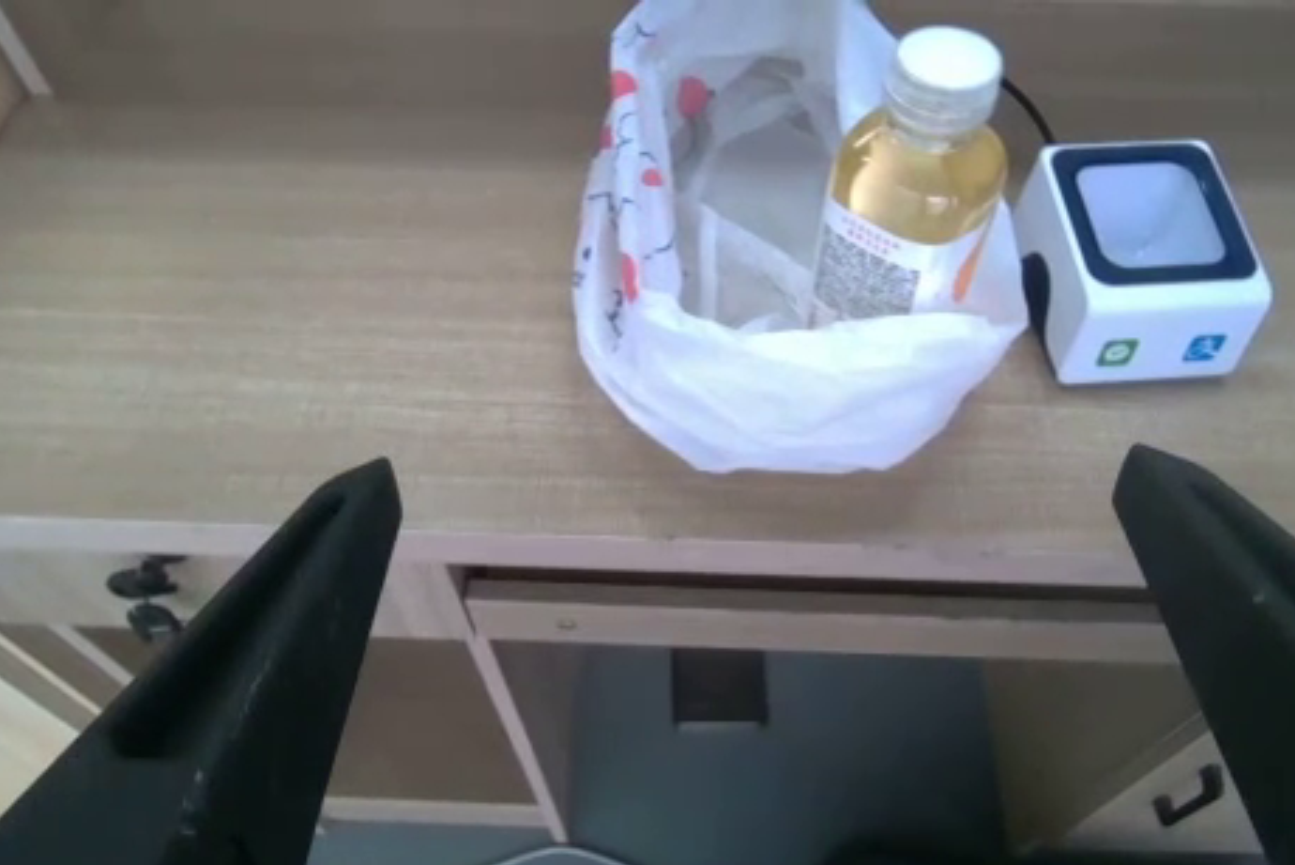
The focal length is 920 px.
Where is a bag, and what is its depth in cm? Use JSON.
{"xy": [744, 80], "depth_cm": 57.9}
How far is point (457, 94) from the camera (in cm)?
60.0
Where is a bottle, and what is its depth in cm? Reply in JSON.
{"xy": [921, 164], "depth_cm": 33.5}
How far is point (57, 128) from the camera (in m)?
0.572
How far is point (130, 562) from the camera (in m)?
0.462
